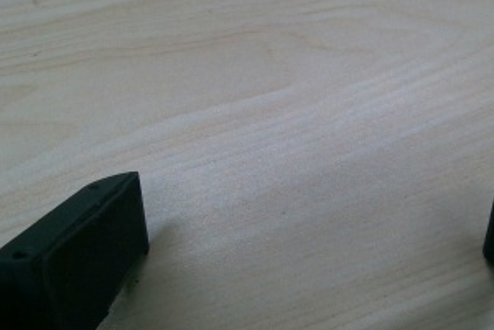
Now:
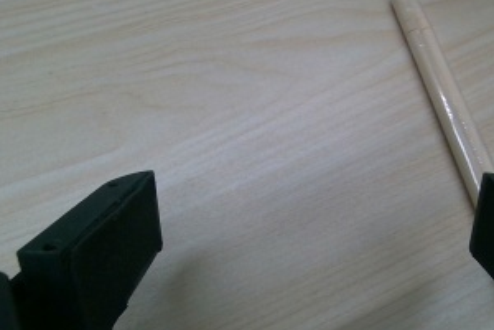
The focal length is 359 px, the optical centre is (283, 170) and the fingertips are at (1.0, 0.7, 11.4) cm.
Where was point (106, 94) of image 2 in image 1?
[268, 34]
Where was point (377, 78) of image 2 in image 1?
out of view
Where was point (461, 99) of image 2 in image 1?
out of view
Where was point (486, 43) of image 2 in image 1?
out of view
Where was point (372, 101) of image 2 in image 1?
out of view
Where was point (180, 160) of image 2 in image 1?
[355, 101]
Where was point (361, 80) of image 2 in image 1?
out of view
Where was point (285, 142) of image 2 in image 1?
[464, 90]
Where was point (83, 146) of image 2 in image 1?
[252, 81]
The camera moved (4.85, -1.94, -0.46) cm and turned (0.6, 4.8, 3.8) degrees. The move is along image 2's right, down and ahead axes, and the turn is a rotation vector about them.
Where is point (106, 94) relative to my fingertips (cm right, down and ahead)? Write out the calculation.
Same point in image 1: (268, 34)
Lens distortion: small
Corrected for the turn = (268, 34) rotated by (-0.6, -4.8, -3.8) degrees = (229, 39)
Disparity in x = 229 − 106 = 123 px
Pixels from centre = 229 − 283 = -54 px
Depth = (focal length × move right − pixels from centre × move ahead) ÷ disparity = (359 × 4.85 − (-54) × (-0.46)) ÷ 123 = (1741.15 − 24.84) ÷ 123 = 1716.31 ÷ 123 = 14.0 cm
Right of the camera = (x − centre x) × depth ÷ focal length = (106 − 283) × 14.0 ÷ 359 = -6.9 cm
Down from the camera = (y − centre y) × depth ÷ focal length = (94 − 170) × 14.0 ÷ 359 = -3.0 cm
From the fingertips = (right, down, depth) − fingertips = (-6.9, -3.0, 14.0) − (1.0, 0.7, 11.4) = (-7.9, -3.7, 2.6) cm
Between the fingers? no
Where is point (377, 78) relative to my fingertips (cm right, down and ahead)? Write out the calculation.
Same point in image 1: out of view, so can't triangulate
Depth ≈ 14.5 cm
Right of the camera = (x − centre x) × depth ÷ focal length = (377 − 283) × 14.5 ÷ 359 = 3.8 cm
Down from the camera = (y − centre y) × depth ÷ focal length = (78 − 170) × 14.5 ÷ 359 = -3.7 cm
From the fingertips = (right, down, depth) − fingertips = (3.8, -3.7, 14.5) − (1.0, 0.7, 11.4) = (2.8, -4.4, 3.1) cm
Between the fingers? no
